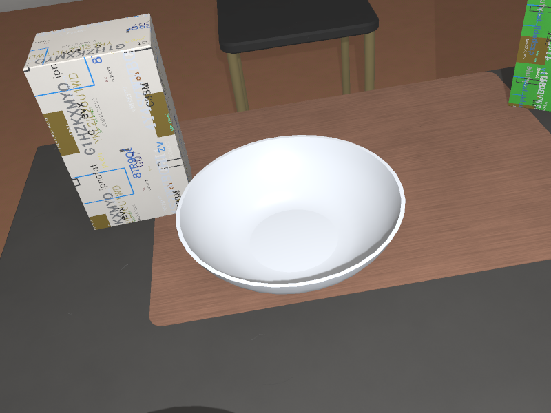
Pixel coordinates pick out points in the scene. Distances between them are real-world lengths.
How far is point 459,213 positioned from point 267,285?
0.193 m

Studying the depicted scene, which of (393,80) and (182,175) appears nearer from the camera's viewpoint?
(182,175)

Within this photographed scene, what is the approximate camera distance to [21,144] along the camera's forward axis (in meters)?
2.110

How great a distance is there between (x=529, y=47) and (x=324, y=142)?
0.225m

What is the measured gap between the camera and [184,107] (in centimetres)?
217.9

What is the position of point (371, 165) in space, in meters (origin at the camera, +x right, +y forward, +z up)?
(0.080, 0.468, 0.034)

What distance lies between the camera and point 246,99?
2.039 metres

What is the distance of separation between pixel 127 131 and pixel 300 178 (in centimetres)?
15.5

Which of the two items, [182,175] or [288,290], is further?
[182,175]

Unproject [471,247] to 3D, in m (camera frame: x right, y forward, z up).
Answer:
(0.154, 0.440, -0.032)

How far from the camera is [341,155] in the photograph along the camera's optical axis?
19.22 inches

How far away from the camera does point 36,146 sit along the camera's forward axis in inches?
82.15

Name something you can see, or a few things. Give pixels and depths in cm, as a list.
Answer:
- box [111,118]: 43.7 cm
- bowl [290,213]: 48.7 cm

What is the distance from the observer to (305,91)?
2171mm

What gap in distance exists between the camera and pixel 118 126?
443 millimetres

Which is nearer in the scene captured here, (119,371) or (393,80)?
(119,371)

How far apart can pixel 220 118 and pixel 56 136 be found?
221mm

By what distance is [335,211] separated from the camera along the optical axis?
0.481 m
